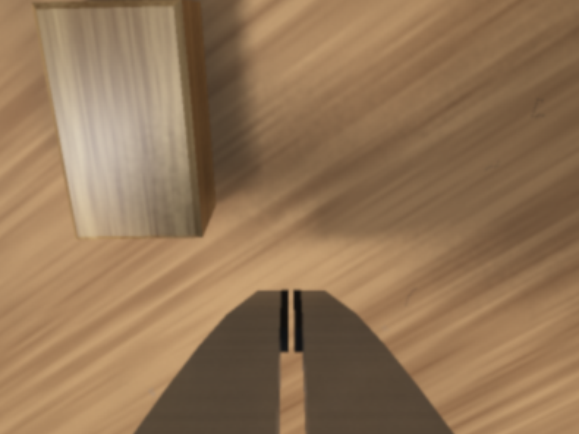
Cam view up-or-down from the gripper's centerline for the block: Up.
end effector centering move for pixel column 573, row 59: 7cm right / 5cm up.
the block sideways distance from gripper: 3cm left.
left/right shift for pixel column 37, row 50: 6cm left.
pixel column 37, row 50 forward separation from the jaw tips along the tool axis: 3cm.
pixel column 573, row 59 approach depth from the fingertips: 3cm.
